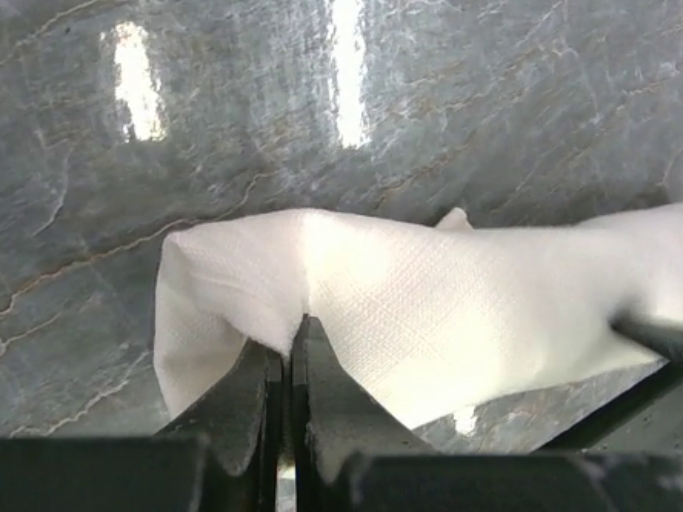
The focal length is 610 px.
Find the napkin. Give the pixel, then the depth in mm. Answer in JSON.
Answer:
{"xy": [488, 315], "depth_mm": 170}

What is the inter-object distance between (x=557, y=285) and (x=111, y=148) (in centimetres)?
13.0

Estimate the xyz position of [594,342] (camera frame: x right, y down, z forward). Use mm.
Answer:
(78, 27, 192)

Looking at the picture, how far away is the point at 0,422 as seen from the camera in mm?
133

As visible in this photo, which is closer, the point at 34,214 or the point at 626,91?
the point at 34,214

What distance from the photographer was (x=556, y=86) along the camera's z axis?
0.675 ft

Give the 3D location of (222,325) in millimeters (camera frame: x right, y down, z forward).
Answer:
(-27, 16, 136)

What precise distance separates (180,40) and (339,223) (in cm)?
5.8

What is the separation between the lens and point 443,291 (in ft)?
0.538

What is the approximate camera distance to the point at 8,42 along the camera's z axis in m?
0.109

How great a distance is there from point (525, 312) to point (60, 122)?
0.131 meters

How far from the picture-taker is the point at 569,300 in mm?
184

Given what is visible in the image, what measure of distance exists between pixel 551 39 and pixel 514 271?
0.256 ft

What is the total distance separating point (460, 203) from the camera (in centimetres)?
19.8

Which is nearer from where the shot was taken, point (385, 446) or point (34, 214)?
point (385, 446)

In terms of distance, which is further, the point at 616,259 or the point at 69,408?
the point at 616,259

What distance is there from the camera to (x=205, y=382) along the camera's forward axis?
0.145 meters

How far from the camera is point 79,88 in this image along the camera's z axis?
119 millimetres
